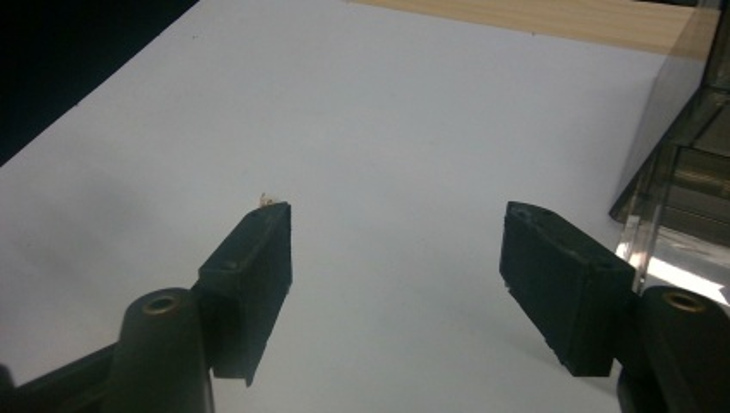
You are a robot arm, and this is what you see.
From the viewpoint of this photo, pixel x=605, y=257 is 7.0 centimetres away.
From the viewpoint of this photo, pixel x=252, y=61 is 38.7 centimetres away.
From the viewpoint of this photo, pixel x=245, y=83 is 36.8 centimetres away.
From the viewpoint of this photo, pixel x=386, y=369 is 20.6 centimetres away.
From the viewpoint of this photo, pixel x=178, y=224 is 29.1 centimetres away.
